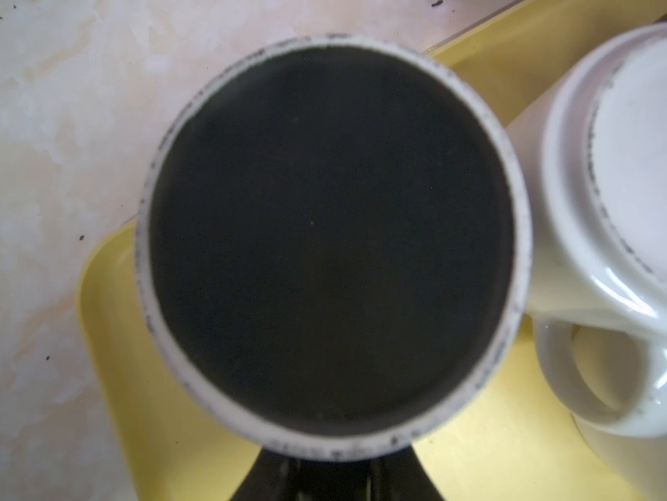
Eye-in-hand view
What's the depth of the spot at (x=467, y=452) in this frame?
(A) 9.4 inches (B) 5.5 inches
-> B
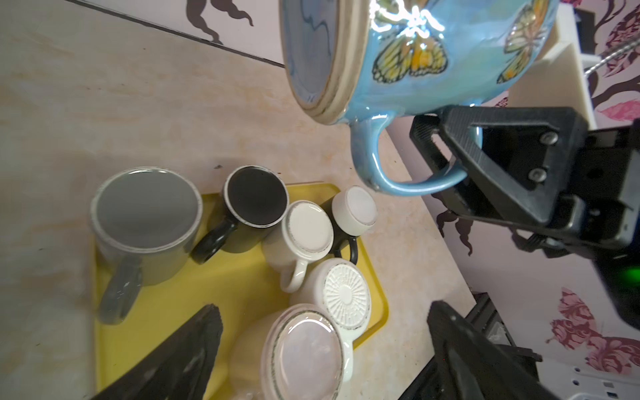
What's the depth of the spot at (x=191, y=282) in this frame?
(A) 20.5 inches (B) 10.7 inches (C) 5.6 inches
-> B
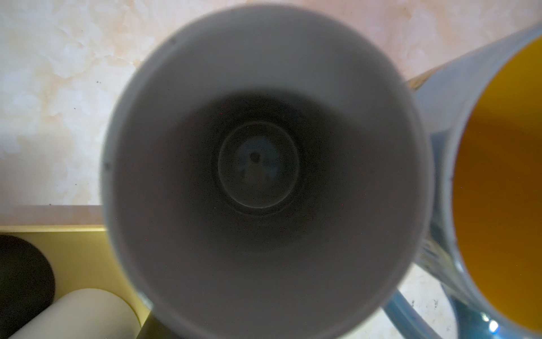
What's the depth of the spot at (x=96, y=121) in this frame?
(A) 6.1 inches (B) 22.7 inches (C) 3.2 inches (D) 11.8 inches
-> A
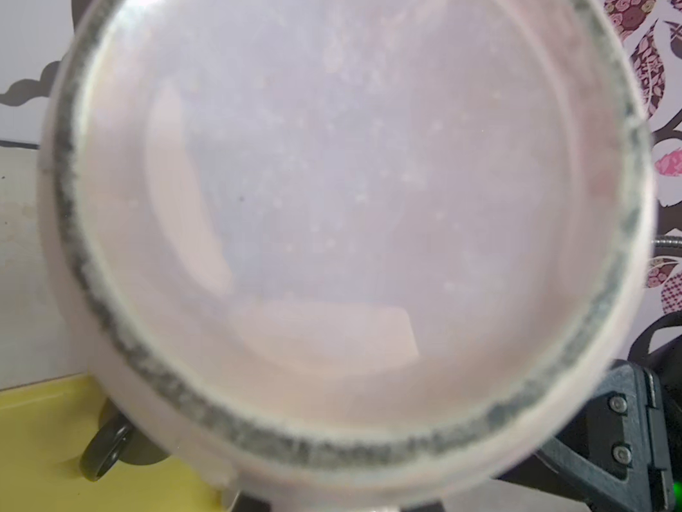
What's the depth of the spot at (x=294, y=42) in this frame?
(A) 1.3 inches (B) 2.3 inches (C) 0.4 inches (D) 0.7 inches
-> B
